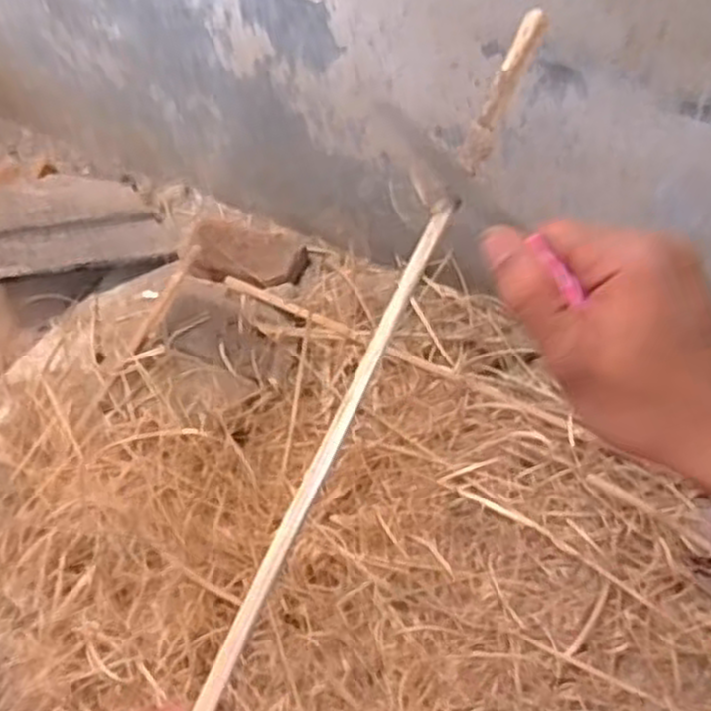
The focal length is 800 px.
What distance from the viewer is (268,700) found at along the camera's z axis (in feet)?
2.675

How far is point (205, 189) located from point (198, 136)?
4.17 inches

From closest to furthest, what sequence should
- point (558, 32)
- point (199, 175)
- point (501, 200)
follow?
point (558, 32)
point (501, 200)
point (199, 175)

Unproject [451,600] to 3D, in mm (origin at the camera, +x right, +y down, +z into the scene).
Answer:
(105, 267, 870)

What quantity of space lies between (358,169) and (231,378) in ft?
1.109

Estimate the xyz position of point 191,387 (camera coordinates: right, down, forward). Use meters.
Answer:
(-0.209, 0.041, 1.020)

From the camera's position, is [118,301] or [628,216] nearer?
[628,216]

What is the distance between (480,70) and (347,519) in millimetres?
531

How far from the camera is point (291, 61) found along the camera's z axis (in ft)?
3.371

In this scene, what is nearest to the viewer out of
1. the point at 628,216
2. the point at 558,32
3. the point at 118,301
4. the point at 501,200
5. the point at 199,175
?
the point at 558,32

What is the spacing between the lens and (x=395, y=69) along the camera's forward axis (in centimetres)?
95.1

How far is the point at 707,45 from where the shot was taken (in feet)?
2.429

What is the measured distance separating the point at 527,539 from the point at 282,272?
539 mm

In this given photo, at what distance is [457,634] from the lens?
0.849 m

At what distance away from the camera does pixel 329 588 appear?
870mm

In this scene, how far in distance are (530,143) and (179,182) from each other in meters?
0.651

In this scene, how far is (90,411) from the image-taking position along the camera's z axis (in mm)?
1039

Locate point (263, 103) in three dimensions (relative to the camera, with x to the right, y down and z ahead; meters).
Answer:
(-0.127, -0.348, 1.108)

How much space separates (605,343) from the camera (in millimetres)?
312

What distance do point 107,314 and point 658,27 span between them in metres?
0.822

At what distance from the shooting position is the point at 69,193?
1286 millimetres

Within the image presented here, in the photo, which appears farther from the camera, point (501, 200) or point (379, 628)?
point (501, 200)

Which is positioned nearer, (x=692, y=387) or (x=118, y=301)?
(x=692, y=387)
